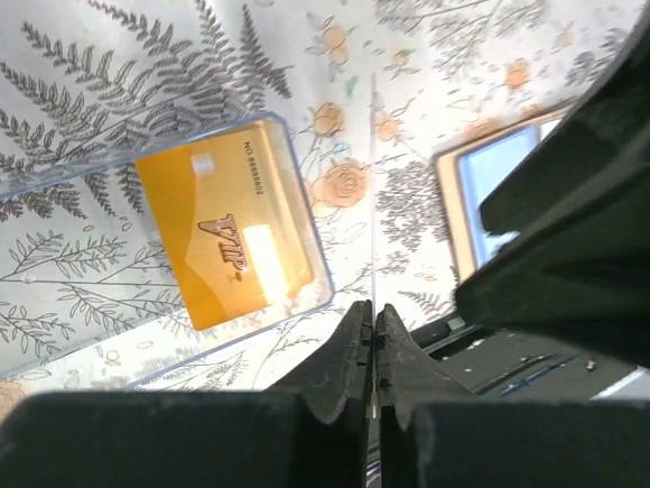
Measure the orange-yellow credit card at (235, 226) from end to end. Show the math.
Real span ≈ 8.4 cm
Opposite edges: (206, 140), (263, 306)
Apparent span = √((263 - 206)² + (306 - 140)²) = 176 px
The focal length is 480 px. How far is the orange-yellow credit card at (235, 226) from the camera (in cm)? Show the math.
Depth = focal length · real span / apparent span = 480 · 8.4 / 176 = 22.9 cm
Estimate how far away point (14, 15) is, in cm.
20.3
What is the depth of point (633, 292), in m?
0.118
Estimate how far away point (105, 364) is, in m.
0.257
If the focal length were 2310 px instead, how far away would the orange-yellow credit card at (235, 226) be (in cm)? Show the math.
Depth = focal length · real span / apparent span = 2310 · 8.4 / 176 = 110.2 cm
